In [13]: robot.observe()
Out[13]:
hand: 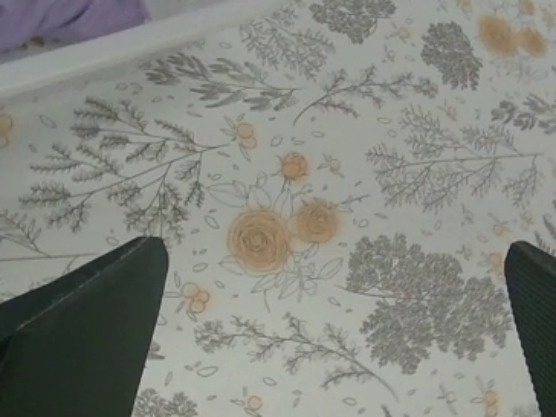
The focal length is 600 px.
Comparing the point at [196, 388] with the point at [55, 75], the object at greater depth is the point at [196, 388].
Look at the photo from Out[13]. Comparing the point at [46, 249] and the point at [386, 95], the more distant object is the point at [386, 95].
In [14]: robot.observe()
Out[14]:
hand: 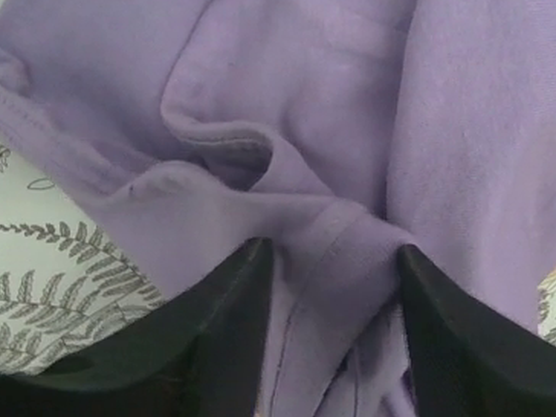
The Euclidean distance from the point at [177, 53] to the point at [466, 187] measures 90 mm.
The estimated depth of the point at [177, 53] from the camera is 172 mm.
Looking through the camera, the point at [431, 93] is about 134 mm away.
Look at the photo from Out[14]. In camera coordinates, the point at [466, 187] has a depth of 138 mm.
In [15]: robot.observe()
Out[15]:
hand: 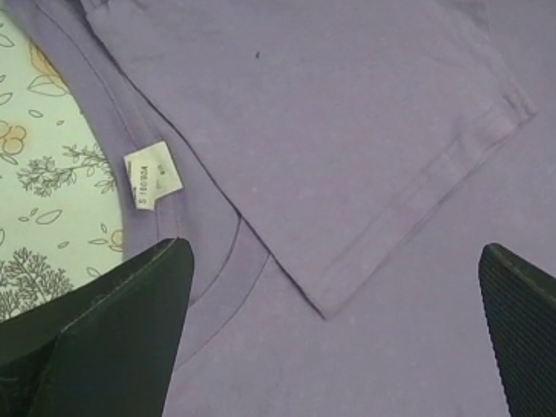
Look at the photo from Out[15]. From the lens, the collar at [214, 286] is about 299 mm away.
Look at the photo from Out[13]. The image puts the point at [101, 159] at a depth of 348 mm.
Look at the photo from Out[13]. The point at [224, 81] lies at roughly 389 mm from the camera.
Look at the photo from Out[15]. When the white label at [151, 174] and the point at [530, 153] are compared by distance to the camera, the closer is the white label at [151, 174].
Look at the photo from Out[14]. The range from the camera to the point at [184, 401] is 71 mm.
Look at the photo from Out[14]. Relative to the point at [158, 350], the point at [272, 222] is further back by 64 mm.
